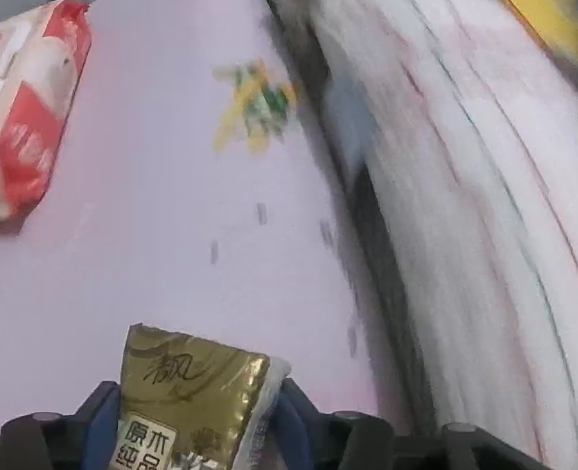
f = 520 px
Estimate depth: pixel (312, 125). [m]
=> 0.235
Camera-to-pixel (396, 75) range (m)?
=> 0.161
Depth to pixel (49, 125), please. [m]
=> 0.265
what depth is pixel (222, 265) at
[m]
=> 0.204
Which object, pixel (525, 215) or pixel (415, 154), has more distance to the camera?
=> pixel (415, 154)
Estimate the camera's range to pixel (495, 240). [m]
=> 0.127
